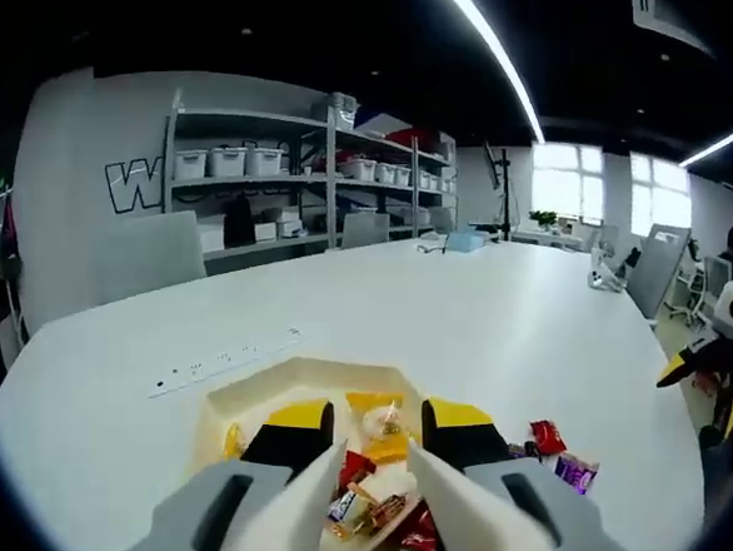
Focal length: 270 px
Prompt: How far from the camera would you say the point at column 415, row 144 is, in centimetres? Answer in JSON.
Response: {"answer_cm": 320.0}

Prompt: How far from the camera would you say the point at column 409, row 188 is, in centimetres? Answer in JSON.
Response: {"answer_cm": 323.5}

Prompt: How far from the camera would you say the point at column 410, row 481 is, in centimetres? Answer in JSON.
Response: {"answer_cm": 14.2}

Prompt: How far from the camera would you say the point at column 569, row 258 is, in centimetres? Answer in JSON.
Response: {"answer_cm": 100.2}

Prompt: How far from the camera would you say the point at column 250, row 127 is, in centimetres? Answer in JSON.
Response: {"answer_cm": 187.2}

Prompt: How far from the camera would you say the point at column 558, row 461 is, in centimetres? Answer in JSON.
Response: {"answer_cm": 12.3}

